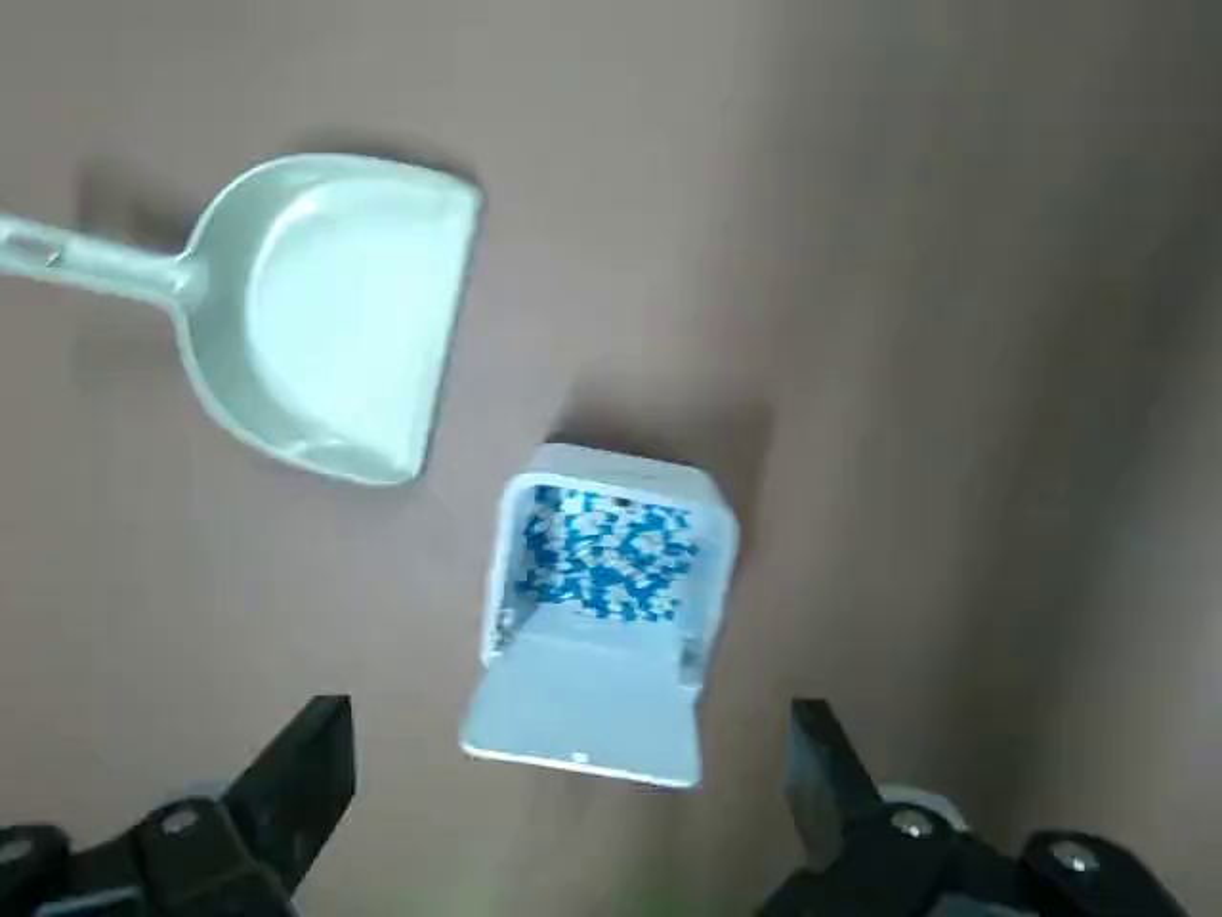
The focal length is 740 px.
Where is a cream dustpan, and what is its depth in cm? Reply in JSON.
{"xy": [344, 316], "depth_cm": 55.8}
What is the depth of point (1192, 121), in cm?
50.8
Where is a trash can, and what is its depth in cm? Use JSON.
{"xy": [602, 614], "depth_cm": 60.1}
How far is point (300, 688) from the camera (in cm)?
63.3
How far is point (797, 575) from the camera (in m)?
0.597
